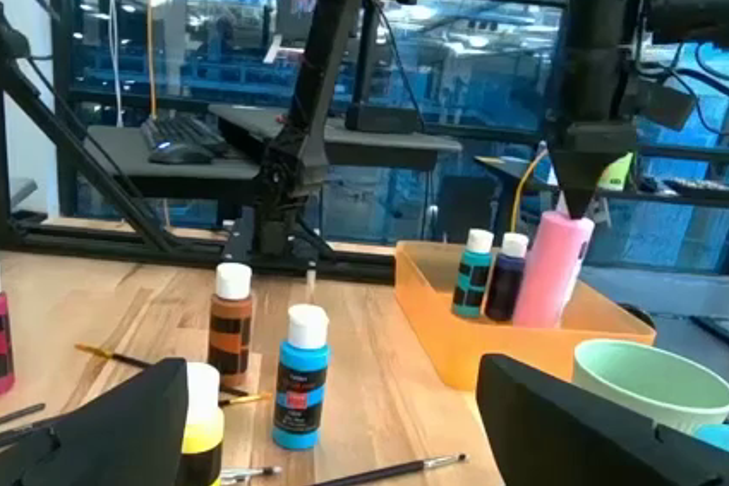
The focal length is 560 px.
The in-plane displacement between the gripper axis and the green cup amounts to 0.207 metres to the right and 0.124 metres down.
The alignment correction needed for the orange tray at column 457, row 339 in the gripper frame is 0.131 metres to the right and 0.158 metres down.
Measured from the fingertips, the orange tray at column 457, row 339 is 0.388 metres away.
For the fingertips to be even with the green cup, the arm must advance 0.213 metres.
